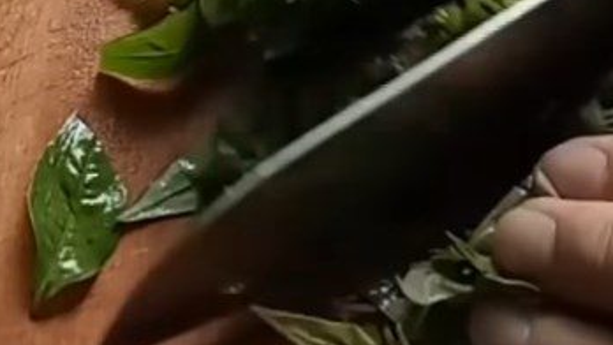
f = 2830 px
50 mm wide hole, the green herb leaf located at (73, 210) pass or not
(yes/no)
yes
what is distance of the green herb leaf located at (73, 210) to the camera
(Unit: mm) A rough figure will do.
~620 mm
